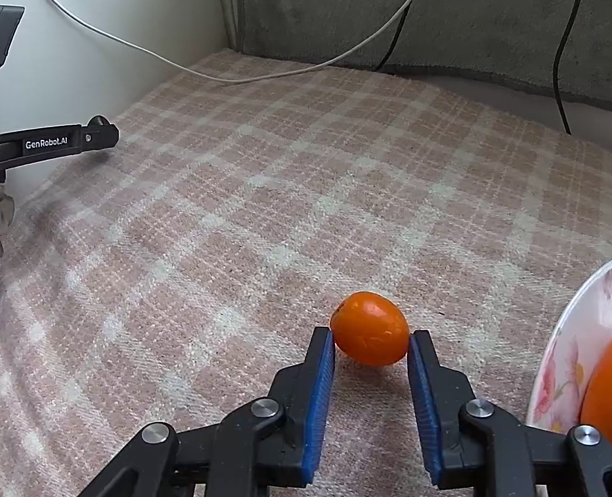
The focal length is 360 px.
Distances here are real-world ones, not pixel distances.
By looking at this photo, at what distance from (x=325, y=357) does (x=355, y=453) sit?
0.039 metres

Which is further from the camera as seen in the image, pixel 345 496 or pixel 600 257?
pixel 600 257

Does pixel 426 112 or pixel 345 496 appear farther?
pixel 426 112

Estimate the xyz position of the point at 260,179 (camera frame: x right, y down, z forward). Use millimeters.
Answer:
(-27, -40, 210)

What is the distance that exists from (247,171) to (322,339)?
136 mm

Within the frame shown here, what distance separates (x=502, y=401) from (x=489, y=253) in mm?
72

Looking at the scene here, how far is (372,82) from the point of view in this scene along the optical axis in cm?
27.1

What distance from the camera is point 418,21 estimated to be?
0.795 ft

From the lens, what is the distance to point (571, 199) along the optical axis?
0.554 ft

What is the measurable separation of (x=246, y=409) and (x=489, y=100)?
281 millimetres

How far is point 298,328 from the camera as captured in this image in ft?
0.479

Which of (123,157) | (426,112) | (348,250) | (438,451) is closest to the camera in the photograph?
(438,451)

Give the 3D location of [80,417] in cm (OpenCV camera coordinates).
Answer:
(-10.6, 7.4, 12.7)

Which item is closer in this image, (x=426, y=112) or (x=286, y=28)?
(x=426, y=112)

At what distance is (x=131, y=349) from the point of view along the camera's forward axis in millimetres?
147

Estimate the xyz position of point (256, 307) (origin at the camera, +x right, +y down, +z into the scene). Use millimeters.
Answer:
(-22, 25, 155)

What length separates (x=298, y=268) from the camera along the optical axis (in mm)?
165

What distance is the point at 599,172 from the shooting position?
18.0 centimetres

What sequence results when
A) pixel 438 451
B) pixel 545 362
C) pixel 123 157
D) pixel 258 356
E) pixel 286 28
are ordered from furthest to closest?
1. pixel 286 28
2. pixel 123 157
3. pixel 258 356
4. pixel 545 362
5. pixel 438 451

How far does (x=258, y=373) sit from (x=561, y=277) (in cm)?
14.2

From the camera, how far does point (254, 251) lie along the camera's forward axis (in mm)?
176

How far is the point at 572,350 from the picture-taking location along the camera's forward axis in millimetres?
90

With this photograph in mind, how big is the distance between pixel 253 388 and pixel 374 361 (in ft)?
0.157
